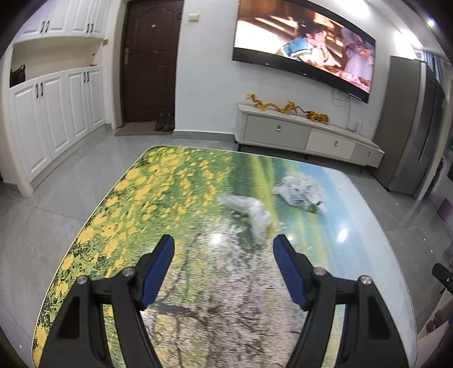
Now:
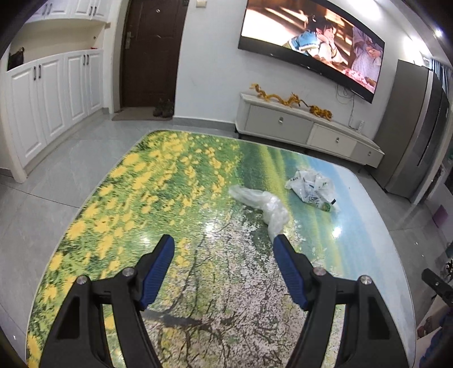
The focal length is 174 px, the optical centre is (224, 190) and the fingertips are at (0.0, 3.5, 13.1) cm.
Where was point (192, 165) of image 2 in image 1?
[187, 177]
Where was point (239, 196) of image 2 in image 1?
[227, 203]
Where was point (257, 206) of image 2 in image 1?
[243, 211]
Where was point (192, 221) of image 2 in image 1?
[185, 225]
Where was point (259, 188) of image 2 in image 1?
[247, 194]
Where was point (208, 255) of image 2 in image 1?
[198, 254]
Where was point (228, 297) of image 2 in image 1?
[214, 289]
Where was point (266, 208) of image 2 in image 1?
[250, 212]
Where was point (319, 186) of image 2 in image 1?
[304, 189]
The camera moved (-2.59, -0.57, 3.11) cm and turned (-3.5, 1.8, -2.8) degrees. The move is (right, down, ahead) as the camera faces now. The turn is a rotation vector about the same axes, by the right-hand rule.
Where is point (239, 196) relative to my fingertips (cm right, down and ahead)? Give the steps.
In image 1: (227, 203)
Lens distortion: small
Without the rotation = (227, 203) rotated by (3.5, -1.8, 2.8) degrees = (221, 192)
Shift in x = 221 - 239 = -18 px
Pixels from centre = 221 - 224 = -3 px
Depth = (focal length * move right - pixels from centre * move ahead) / shift = (174 * (-2.59) - (-3) * 3.11) / (-18) = (-450.66 - (-9.33)) / (-18) = -441.33 / (-18) = 24.5 cm
Right of the camera = (x - centre x) * depth / focal length = (239 - 224) * 24.5 / 174 = 2.1 cm
Down from the camera = (y - centre y) * depth / focal length = (196 - 190) * 24.5 / 174 = 0.8 cm
Offset = (right, down, depth) - fingertips = (2.1, 0.8, 24.5) - (0.0, 3.5, 13.1) = (2.1, -2.7, 11.4) cm
Between the fingers? no
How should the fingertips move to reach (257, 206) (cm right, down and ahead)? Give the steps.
In image 1: (243, 211)
Lens distortion: small
Without the rotation = (243, 211) rotated by (3.5, -1.8, 2.8) degrees = (237, 201)
Shift in x = 237 - 257 = -20 px
Pixels from centre = 237 - 224 = 13 px
Depth = (focal length * move right - pixels from centre * move ahead) / shift = (174 * (-2.59) - 13 * 3.11) / (-20) = (-450.66 - 40.43) / (-20) = -491.09 / (-20) = 24.6 cm
Right of the camera = (x - centre x) * depth / focal length = (257 - 224) * 24.6 / 174 = 4.7 cm
Down from the camera = (y - centre y) * depth / focal length = (206 - 190) * 24.6 / 174 = 2.3 cm
Offset = (right, down, depth) - fingertips = (4.7, 2.3, 24.6) - (0.0, 3.5, 13.1) = (4.7, -1.2, 11.5) cm
Between the fingers? no
